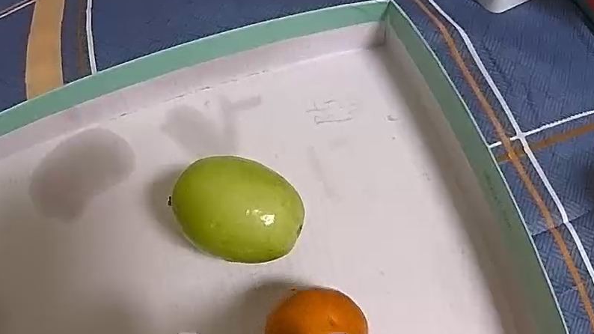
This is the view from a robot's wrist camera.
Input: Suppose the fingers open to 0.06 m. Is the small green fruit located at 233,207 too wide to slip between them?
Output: no
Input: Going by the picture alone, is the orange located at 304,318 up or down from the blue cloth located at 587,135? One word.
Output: down
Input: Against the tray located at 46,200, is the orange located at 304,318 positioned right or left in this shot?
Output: right
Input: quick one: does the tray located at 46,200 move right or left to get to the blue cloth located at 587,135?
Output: right
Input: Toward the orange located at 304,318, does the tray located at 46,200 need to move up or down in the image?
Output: down
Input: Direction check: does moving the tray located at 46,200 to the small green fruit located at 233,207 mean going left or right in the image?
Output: right
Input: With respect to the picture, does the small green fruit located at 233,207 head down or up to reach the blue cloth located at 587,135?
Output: up
